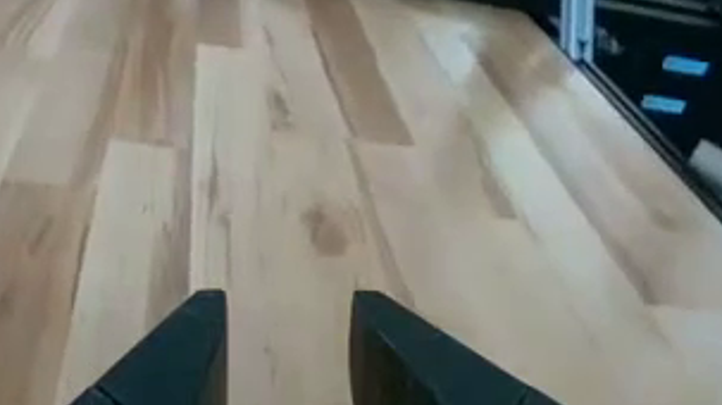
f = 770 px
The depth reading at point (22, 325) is 0.27m.
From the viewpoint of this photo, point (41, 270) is 0.29m away.
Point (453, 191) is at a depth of 0.44m.
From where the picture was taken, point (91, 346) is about 0.27m away.
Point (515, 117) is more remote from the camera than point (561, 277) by 0.15m.
